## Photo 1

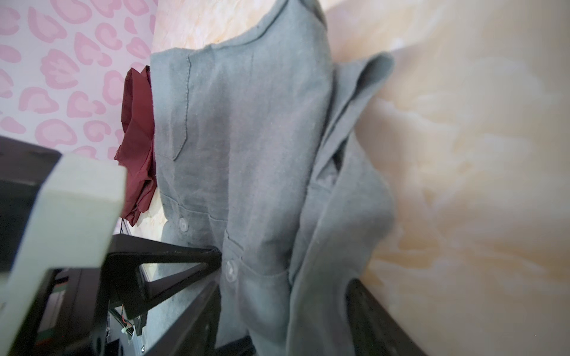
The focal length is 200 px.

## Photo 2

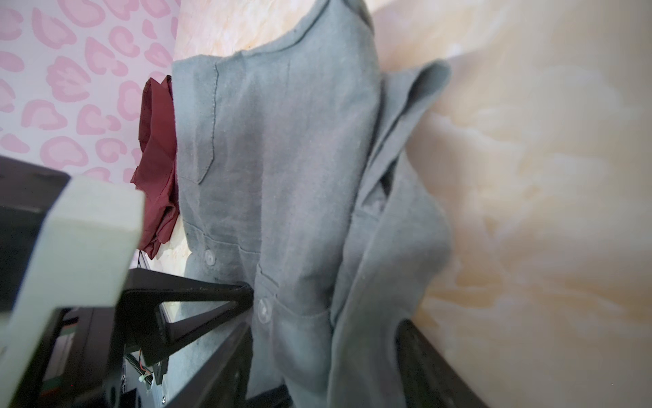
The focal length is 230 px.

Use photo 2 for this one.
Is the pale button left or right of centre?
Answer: left
